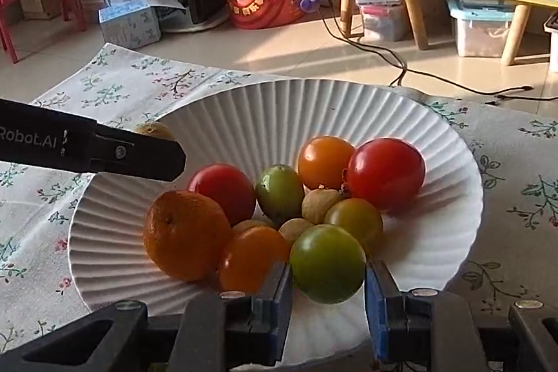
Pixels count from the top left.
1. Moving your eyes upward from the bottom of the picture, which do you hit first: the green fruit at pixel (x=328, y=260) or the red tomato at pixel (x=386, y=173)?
the green fruit
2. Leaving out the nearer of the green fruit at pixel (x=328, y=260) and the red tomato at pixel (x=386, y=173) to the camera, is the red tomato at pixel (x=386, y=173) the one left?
yes
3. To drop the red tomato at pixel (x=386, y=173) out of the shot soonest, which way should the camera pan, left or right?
left
